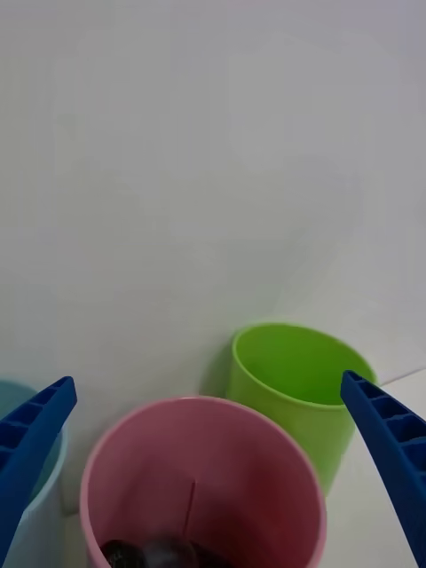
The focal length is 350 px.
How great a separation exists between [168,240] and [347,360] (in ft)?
0.900

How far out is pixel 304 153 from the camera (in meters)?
0.391

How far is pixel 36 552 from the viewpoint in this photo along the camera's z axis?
0.760ft

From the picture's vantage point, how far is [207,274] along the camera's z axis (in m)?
0.385

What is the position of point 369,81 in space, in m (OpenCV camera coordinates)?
(0.182, -0.236, 0.399)

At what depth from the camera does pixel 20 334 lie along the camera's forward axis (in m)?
0.304

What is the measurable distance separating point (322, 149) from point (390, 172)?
14.2 cm

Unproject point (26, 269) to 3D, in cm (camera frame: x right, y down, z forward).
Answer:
(-15.3, -1.4, 28.6)

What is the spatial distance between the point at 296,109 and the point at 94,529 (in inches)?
16.21

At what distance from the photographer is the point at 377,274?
0.562 m

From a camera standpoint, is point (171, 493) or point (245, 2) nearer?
point (245, 2)

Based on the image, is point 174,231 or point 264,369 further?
point 264,369

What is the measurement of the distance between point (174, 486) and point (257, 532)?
0.086 metres

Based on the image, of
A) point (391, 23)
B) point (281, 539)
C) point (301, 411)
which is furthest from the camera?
point (391, 23)

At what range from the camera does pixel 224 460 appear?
326 millimetres

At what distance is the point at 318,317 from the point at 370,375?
0.476ft

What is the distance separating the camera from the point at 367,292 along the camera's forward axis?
56.8cm

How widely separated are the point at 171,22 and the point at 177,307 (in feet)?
0.840

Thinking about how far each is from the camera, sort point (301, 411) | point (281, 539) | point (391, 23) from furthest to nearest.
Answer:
point (391, 23) > point (301, 411) > point (281, 539)

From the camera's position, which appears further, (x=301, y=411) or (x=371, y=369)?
(x=371, y=369)

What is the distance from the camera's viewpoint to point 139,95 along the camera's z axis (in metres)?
0.282

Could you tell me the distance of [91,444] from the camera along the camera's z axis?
39.3 centimetres

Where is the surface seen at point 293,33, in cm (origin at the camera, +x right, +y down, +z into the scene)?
(7.8, -24.1, 32.9)
